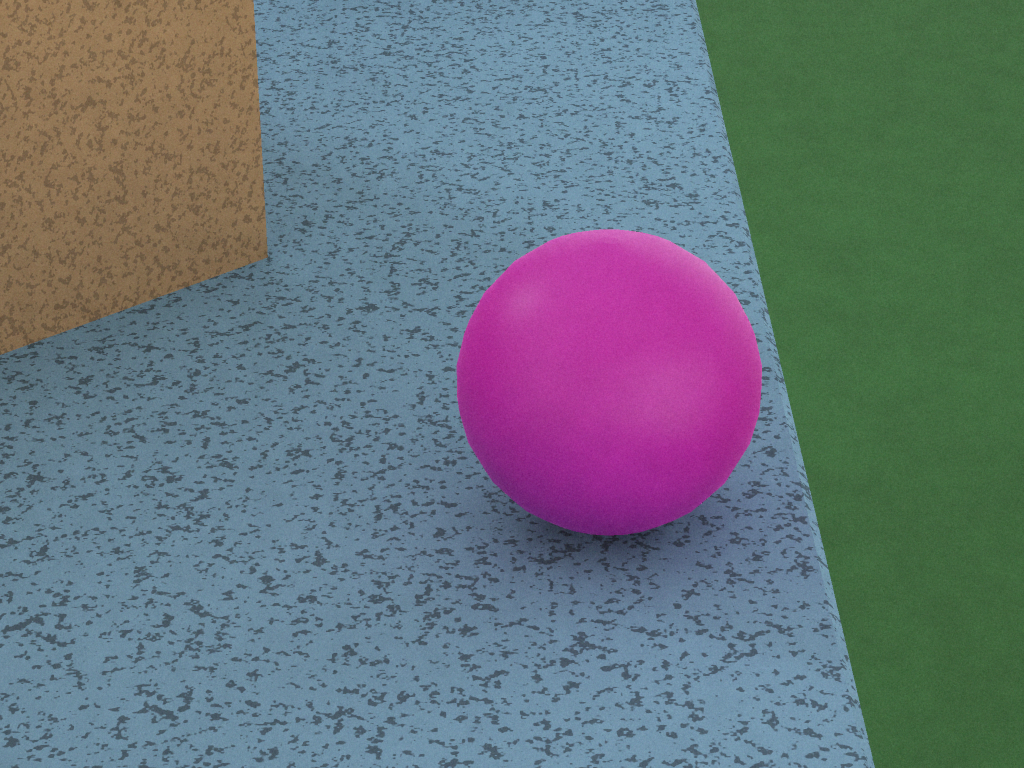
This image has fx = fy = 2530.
From the viewpoint of this photo, the ball near [609, 382] is 44.1 centimetres away.
In camera coordinates, the spot at [238, 180] has a depth of 58.2 centimetres.
Relative to the camera, the spot at [870, 153] sits at a depth of 319.7 centimetres.
